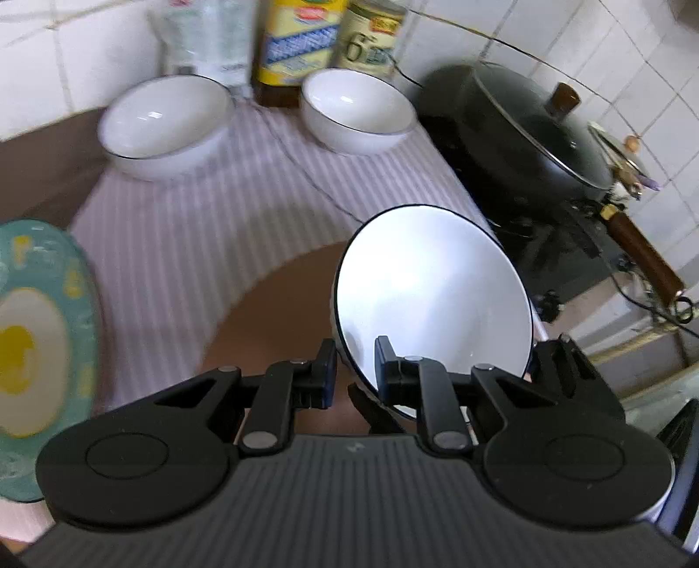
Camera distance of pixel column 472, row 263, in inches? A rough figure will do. Roughly 7 inches.
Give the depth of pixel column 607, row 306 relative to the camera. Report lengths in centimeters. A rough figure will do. Roughly 80 centimeters.
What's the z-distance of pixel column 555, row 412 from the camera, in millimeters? Roughly 62 millimeters.
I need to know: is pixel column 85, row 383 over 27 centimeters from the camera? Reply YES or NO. NO.
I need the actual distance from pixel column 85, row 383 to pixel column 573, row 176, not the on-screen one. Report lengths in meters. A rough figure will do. Roughly 0.46 meters.
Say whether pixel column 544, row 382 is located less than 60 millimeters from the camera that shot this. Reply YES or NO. NO.
